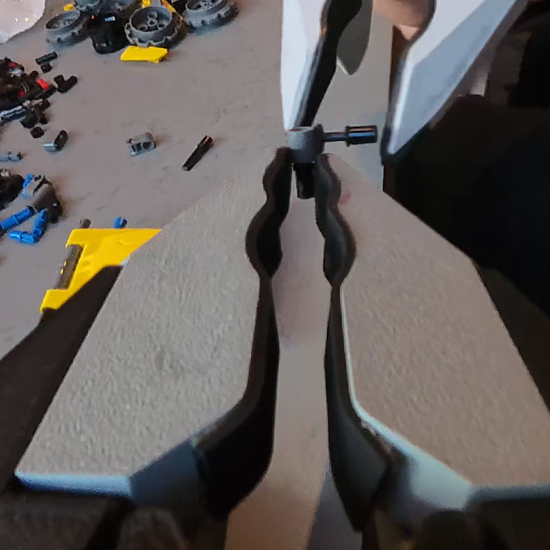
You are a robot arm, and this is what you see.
Of point column 293, row 478 and point column 480, row 204, the more distant from the viewpoint is point column 480, row 204.
From where the picture was taken, point column 310, row 521 is about 18.3 centimeters away.
Point column 199, row 431 sits 7.2 centimeters from the camera.
Seen from the camera, point column 68, row 406 lies at a depth of 7.6 centimeters.
Taking depth into account, point column 310, row 521 and point column 199, row 431 are 12.6 centimeters apart.
Point column 68, row 406 and point column 293, row 478 sit about 13.0 centimeters from each other.
Point column 511, row 126 lies at roughly 36.5 centimeters from the camera.
Relative to the camera, point column 455, row 300 sits at a depth of 8.9 centimeters.
